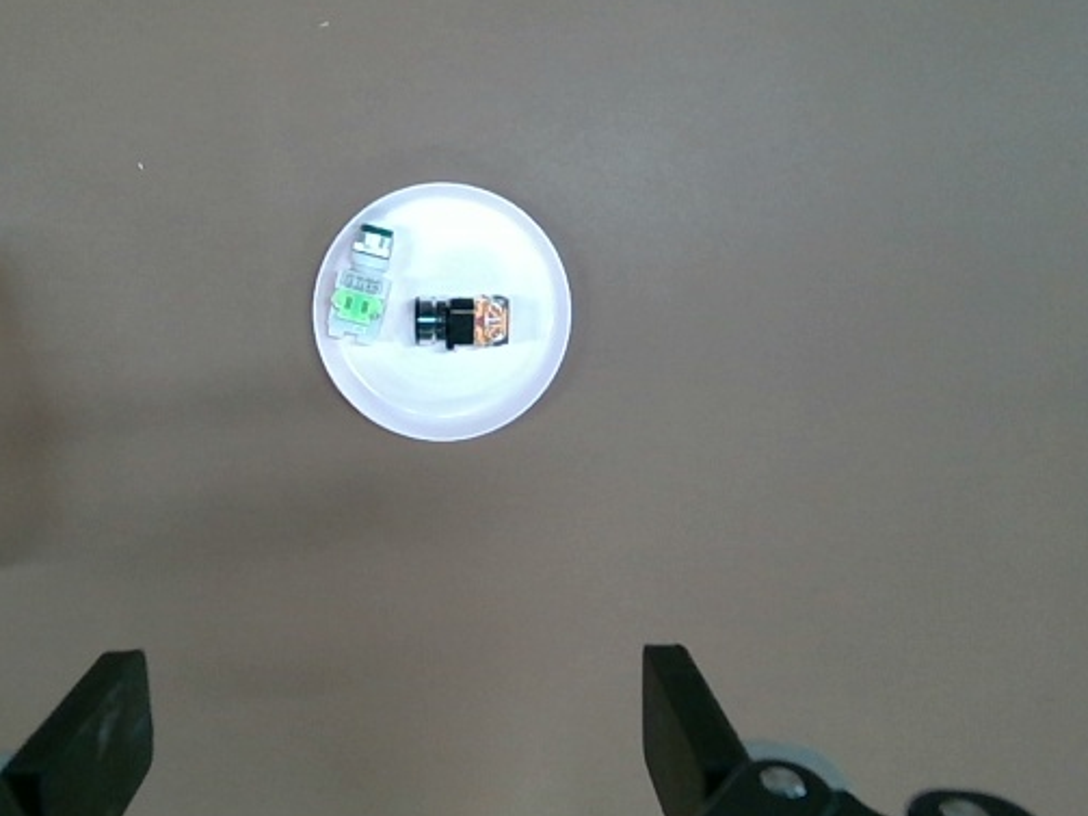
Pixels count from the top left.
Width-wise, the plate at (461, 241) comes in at 18.5 cm.
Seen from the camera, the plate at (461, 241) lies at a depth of 60.8 cm.
